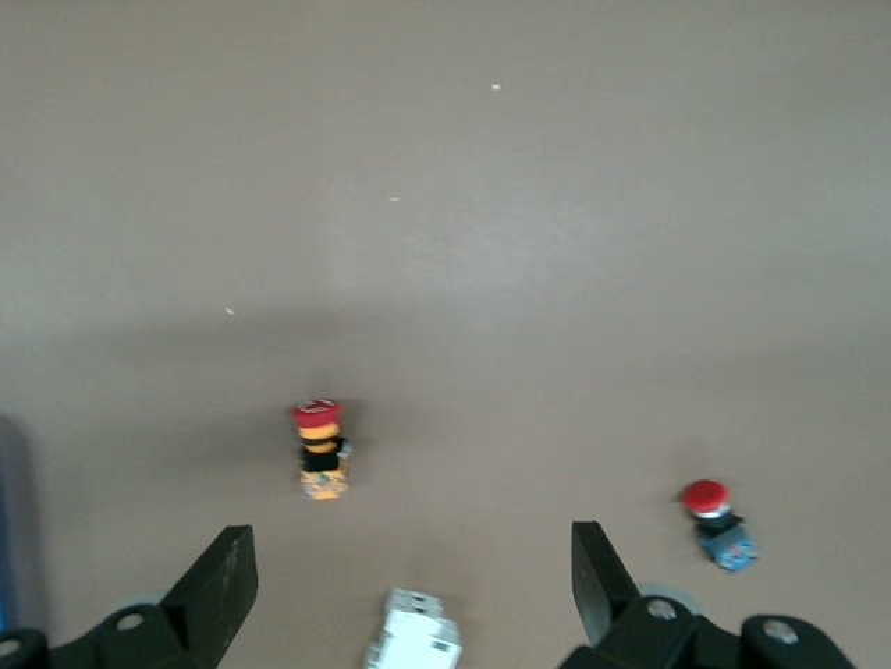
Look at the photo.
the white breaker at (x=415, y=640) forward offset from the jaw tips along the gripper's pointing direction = 26.9 cm
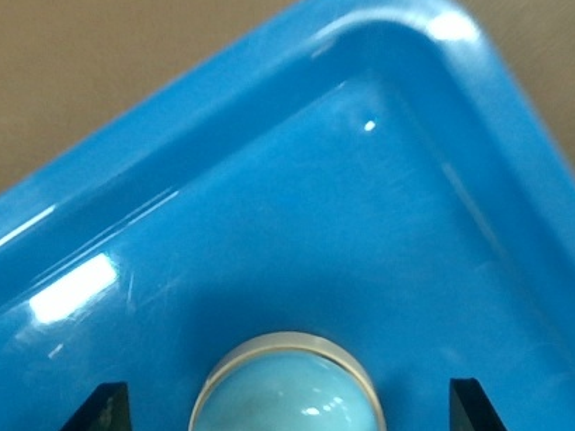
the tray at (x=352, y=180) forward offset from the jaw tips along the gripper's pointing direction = 2.9 cm
